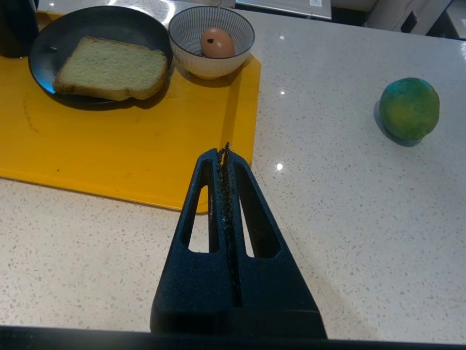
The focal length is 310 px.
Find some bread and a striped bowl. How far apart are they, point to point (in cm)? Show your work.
Bread: at (112, 69), depth: about 40.5 cm
Striped bowl: at (194, 20), depth: about 44.1 cm
Difference in the image plane: about 13.6 cm
Depth difference = 44.1 - 40.5 = 3.6 cm
Distance = sqrt(difference in the image plane^2 + depth difference^2) = sqrt(13.6^2 + 3.6^2) = 14.1 cm
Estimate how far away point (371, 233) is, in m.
0.34
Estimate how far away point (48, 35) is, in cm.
45.5
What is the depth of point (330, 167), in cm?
38.0
